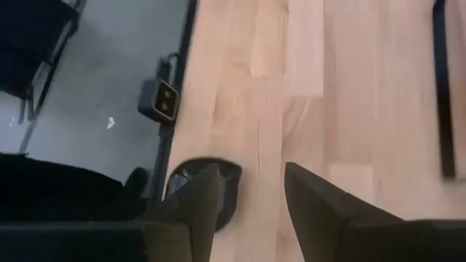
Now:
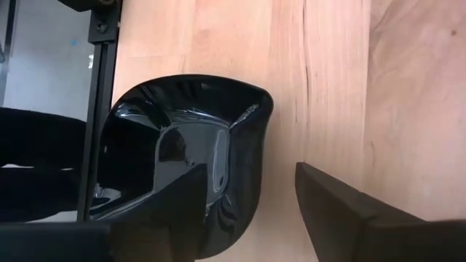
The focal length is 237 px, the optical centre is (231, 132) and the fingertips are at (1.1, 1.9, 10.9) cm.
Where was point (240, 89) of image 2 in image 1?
[228, 164]
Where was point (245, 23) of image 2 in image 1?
[233, 134]
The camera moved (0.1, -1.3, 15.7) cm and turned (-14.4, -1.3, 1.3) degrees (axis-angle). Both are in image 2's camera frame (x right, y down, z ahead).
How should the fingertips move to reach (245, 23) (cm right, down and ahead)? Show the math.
Match in image 1: (233, 134)
Lens distortion: small
Corrected for the turn = (233, 134) rotated by (14.4, 1.3, -1.3) degrees = (238, 73)
Parallax in y = 73 - 23 = 50 px
Pixels from centre = 73 - 132 = -59 px
Depth = (focal length * move down - pixels from centre * move ahead) / parallax = (237 * (-1.3) - (-59) * 15.7) / 50 = (-308.1 - (-926.3)) / 50 = 618.2 / 50 = 12.4 cm
Right of the camera = (x - centre x) * depth / focal length = (245 - 231) * 12.4 / 237 = 0.7 cm
Down from the camera = (y - centre y) * depth / focal length = (23 - 132) * 12.4 / 237 = -5.7 cm
From the fingertips = (right, down, depth) - fingertips = (0.7, -5.7, 12.4) - (1.1, 1.9, 10.9) = (-0.4, -7.6, 1.5) cm
Between the fingers? no
